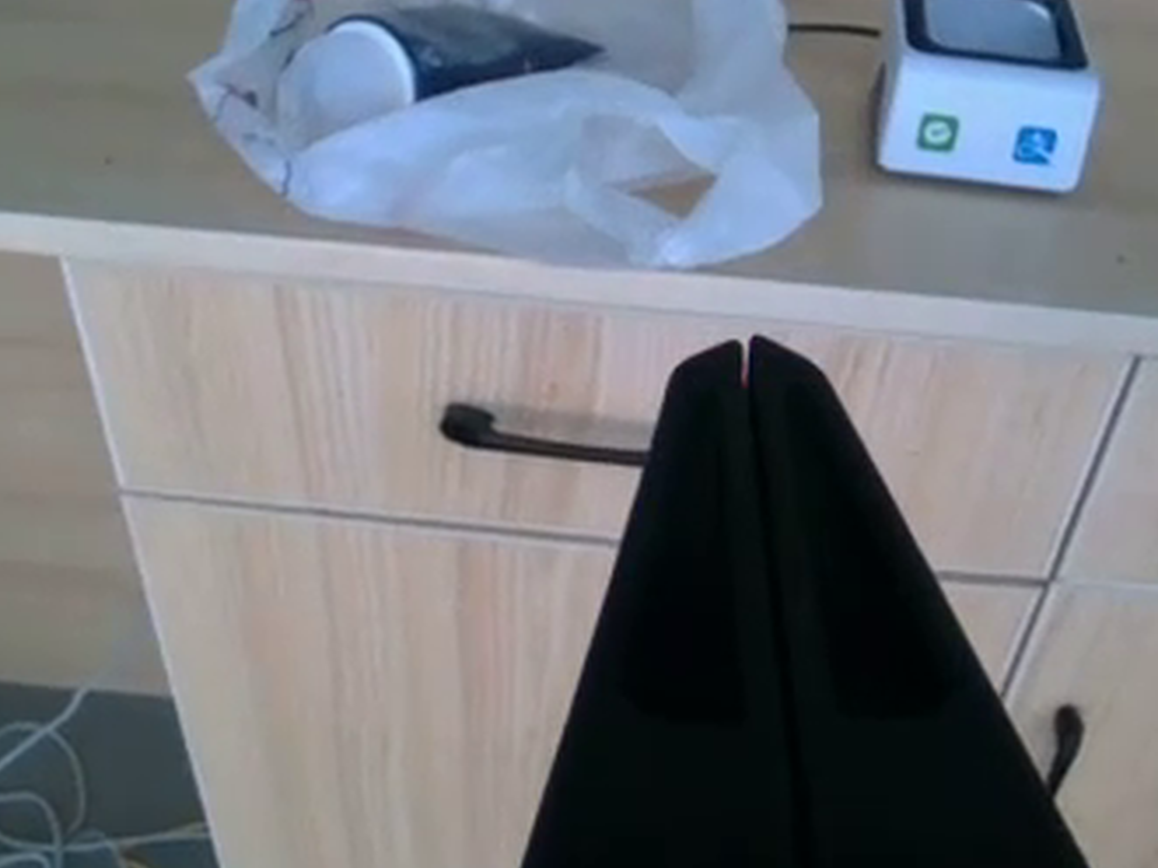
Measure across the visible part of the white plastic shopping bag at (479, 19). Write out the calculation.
Real size ~ 25.1 cm
Opposite edges: (232, 19), (781, 19)
Size in the image = 781 - 232 = 549 px
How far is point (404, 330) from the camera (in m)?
0.491
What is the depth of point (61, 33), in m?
0.593
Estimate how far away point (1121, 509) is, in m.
0.512
